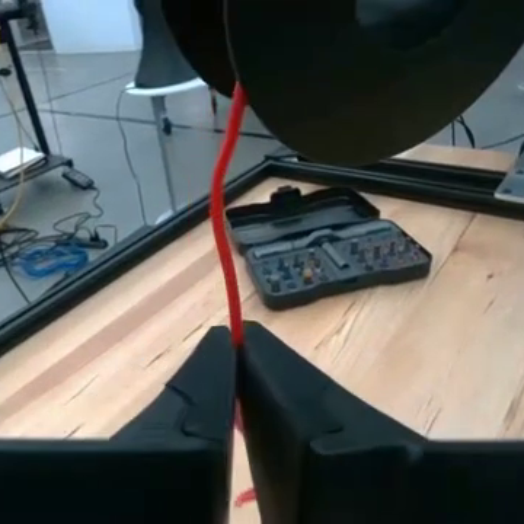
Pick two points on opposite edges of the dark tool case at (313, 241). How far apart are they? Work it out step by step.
Actual size ≈ 15.5 cm
Edges: (245, 257), (394, 223)
Apparent size = √((394 - 245)² + (257 - 223)²) = 153 px
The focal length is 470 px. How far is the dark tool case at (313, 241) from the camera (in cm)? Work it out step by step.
Depth = focal length × actual size / apparent size = 470 × 15.5 / 153 = 47.6 cm
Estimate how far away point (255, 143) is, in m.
2.98
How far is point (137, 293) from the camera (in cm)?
47.8
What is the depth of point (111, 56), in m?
5.23
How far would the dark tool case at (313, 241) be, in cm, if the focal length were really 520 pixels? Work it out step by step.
Depth = focal length × actual size / apparent size = 520 × 15.5 / 153 = 52.7 cm
